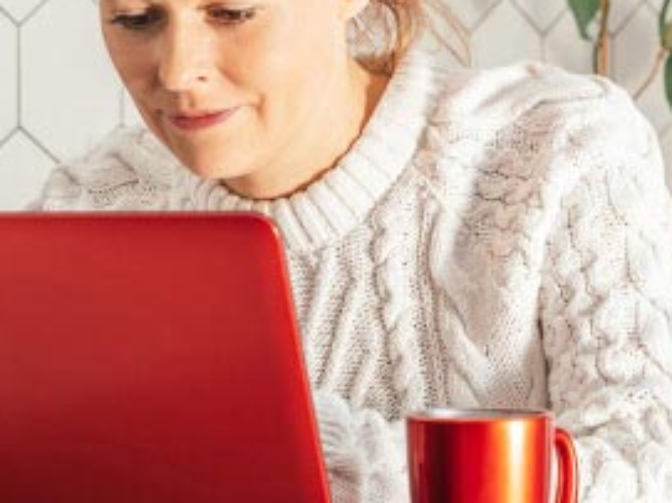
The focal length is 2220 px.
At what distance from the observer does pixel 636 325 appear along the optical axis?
4.71ft

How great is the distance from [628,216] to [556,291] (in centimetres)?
7

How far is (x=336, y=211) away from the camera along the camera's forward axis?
5.25 feet

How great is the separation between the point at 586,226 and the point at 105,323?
2.01ft

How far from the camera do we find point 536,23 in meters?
2.86

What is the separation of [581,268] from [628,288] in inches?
1.6

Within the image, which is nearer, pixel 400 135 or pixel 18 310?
pixel 18 310

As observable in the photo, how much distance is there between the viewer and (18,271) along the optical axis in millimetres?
958

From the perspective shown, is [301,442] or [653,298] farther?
[653,298]

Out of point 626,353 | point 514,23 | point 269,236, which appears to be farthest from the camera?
point 514,23

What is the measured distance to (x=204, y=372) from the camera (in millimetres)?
950

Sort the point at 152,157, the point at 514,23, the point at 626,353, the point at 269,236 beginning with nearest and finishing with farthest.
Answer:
the point at 269,236
the point at 626,353
the point at 152,157
the point at 514,23

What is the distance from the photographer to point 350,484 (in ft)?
3.82

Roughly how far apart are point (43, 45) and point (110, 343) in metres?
1.43

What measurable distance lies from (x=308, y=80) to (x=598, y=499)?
381mm

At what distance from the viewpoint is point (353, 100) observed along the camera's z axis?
164 cm

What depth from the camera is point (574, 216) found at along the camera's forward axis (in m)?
1.51

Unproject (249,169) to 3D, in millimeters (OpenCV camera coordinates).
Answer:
(-59, -56, 1507)

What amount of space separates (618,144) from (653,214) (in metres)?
0.06

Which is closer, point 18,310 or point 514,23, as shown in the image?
point 18,310

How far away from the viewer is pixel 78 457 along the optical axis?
99 centimetres

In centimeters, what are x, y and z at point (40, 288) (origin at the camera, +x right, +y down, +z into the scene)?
(-13, 2, 96)

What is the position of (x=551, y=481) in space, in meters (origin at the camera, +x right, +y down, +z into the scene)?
(0.11, 0.12, 1.16)
